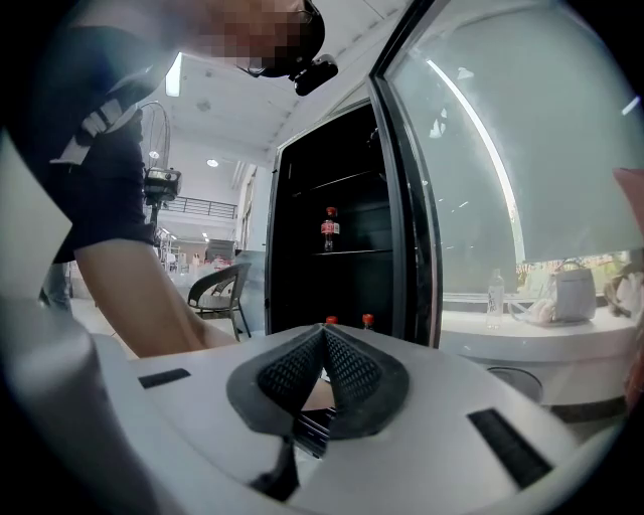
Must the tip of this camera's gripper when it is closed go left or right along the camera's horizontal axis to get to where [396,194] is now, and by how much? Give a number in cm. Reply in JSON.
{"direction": "right", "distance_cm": 10.3}

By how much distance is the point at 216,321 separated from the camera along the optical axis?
4.845ft

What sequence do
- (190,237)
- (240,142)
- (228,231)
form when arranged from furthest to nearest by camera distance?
(228,231)
(190,237)
(240,142)

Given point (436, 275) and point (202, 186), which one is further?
point (202, 186)

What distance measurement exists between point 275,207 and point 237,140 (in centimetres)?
313.7

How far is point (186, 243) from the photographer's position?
513.7cm

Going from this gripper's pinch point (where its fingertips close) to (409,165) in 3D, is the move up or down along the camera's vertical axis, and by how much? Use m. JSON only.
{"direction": "up", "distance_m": 0.177}

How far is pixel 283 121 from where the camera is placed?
1971 millimetres

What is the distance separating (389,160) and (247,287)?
152.7 centimetres

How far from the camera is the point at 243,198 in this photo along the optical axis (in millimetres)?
5949

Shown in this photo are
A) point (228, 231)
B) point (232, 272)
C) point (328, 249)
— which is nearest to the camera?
point (328, 249)

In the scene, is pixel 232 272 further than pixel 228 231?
No

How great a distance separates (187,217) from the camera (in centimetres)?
539.1

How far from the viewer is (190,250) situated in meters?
5.217

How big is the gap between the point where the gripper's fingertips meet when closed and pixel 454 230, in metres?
0.880

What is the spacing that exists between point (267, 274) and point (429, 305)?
38.4 centimetres

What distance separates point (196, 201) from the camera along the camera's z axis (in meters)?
5.511

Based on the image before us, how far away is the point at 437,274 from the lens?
0.164 metres

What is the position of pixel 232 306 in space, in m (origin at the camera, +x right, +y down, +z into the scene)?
(-0.656, 0.367, 0.949)

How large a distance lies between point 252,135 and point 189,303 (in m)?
2.905

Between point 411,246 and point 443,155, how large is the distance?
93.0cm

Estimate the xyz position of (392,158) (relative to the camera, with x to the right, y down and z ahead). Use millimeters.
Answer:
(96, -138, 187)

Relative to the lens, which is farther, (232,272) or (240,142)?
(240,142)

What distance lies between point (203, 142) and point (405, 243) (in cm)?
345.8

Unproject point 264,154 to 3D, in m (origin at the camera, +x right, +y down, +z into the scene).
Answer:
(-1.244, -2.024, 2.627)

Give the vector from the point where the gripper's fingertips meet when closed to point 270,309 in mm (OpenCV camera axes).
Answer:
(-147, 100, 289)

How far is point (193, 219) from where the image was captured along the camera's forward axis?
5.572m
